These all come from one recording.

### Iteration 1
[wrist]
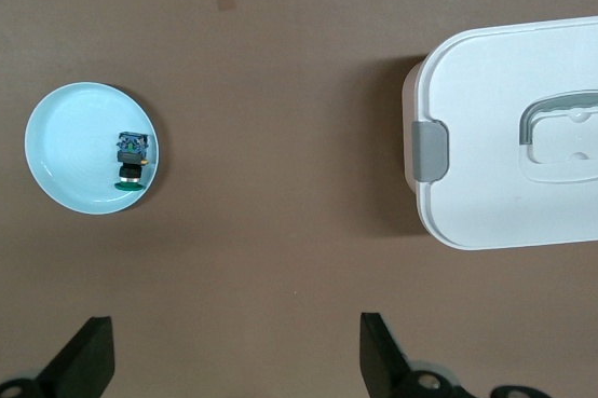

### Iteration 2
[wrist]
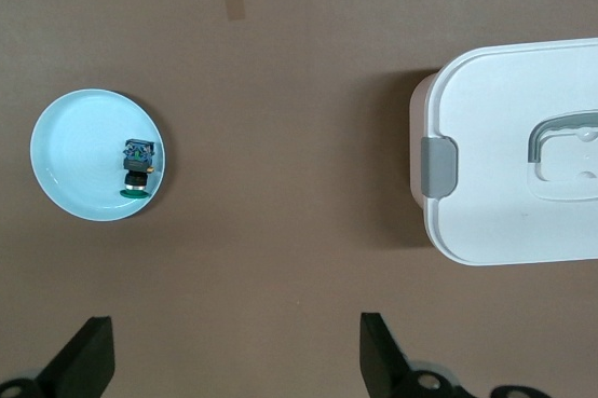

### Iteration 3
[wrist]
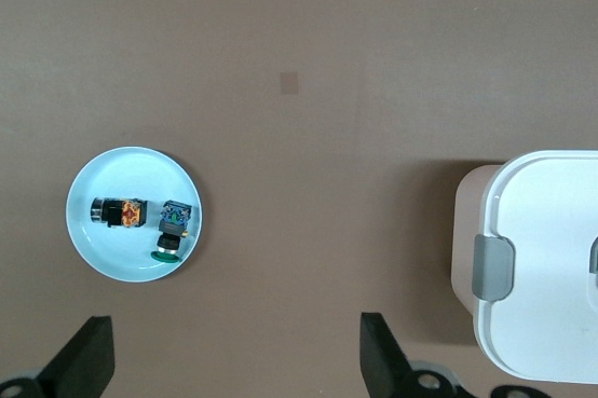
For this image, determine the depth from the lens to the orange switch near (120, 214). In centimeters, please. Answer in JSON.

{"estimate_cm": 54.9}

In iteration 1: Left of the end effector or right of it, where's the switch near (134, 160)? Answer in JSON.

{"estimate": "left"}

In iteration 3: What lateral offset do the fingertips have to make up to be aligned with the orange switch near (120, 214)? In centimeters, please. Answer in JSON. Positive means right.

{"right_cm": -18.2}

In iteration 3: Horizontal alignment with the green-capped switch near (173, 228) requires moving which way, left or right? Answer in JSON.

{"estimate": "left"}

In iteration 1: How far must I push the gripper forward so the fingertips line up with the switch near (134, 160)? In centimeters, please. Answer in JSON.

{"estimate_cm": 40.4}

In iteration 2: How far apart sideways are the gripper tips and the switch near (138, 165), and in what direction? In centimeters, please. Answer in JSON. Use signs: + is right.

{"right_cm": -16.1}

